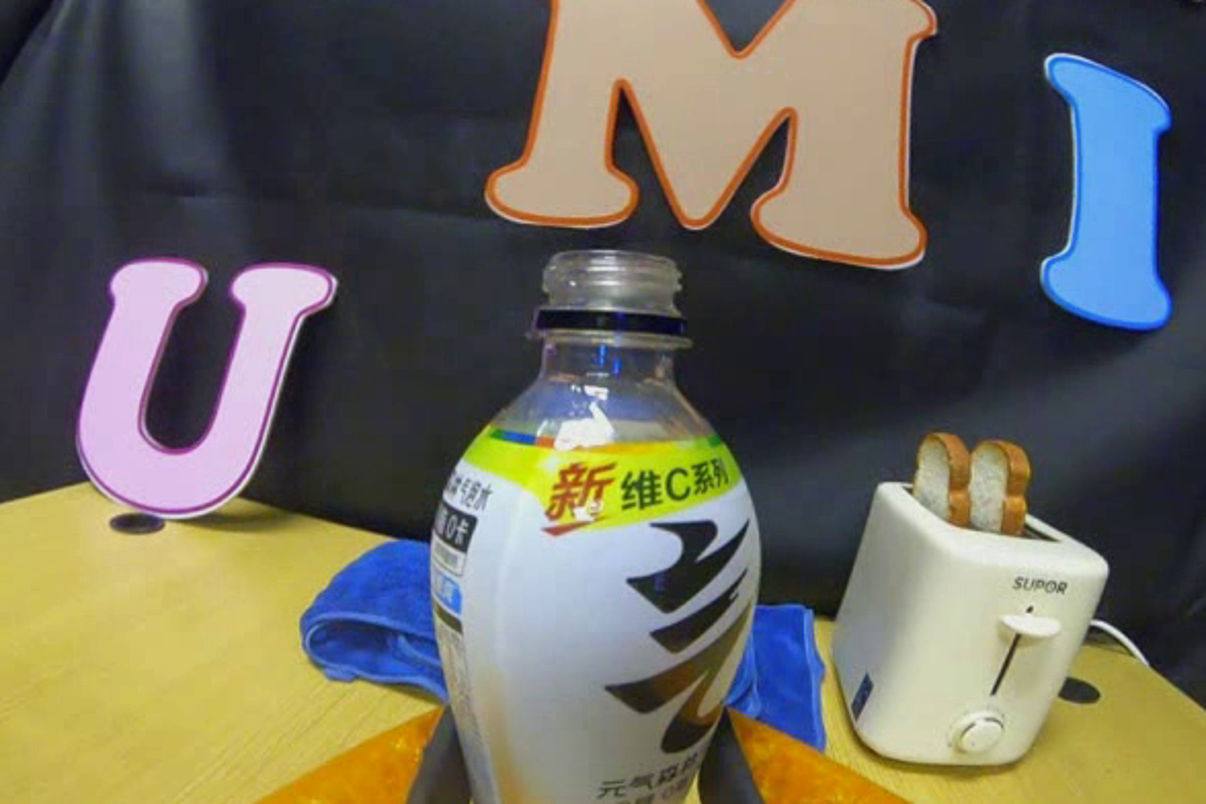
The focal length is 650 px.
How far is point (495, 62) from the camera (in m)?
0.47
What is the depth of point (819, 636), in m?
0.48
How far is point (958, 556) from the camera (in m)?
0.29
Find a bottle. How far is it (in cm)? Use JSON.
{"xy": [593, 524], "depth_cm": 8.6}
